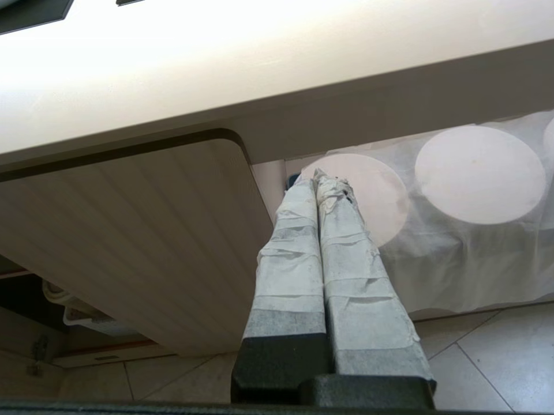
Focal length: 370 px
Operator: Camera-to-spot at pixel <422, 309> range, in mm?
Robot: About 865 mm from the camera.
Operator: Compute the depth of the closed ribbed door at pixel <116, 230> in camera coordinates. (Unit: mm)
Robot: I'd estimate 512 mm.
Operator: When you look at this photo, can you tell me which of the two, the spot at pixel <27, 159> or the spot at pixel <512, 361>, is positioned farther away from the camera that took it?
Robot: I think the spot at pixel <512, 361>.
Operator: Taking 700 mm as the threshold, is the spot at pixel <309, 136> beyond it from the camera?
Robot: no
Operator: How much farther off is the spot at pixel <168, 250> than the spot at pixel <100, 197>, in mm?
Robot: Estimated 118 mm.
Operator: Give me the range from the camera to the spot at pixel <143, 239>. (Unit: mm)
Robot: Its depth is about 534 mm.
Operator: How far off is the closed ribbed door at pixel <116, 230> from the spot at pixel <422, 309>, in mm?
Robot: They're about 702 mm apart.
Operator: How far apart, point to point, are the spot at pixel <512, 361> and the spot at pixel <27, 159>, in mm?
Robot: My estimate is 1142 mm.
